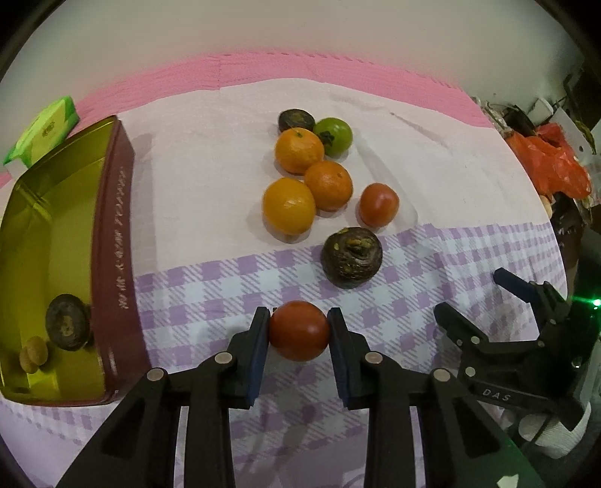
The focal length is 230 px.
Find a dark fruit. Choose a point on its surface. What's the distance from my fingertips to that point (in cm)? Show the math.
Where the fingertips would meet: pixel (298, 315), depth ≈ 13.1 cm
Dark fruit: pixel (351, 253), depth ≈ 14.5 cm
Forward = object depth - fingertip depth = 14.5 - 13.1 = 1.4 cm
Right of the fingertips ≈ 3.4 cm
Down from the fingertips ≈ -3.6 cm
Distance = sqrt(forward^2 + right^2 + down^2) = sqrt(1.4^2 + 3.4^2 + (-3.6)^2) = 5.1 cm
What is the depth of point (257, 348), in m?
0.084
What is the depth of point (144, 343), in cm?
11.8
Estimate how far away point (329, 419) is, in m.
0.121
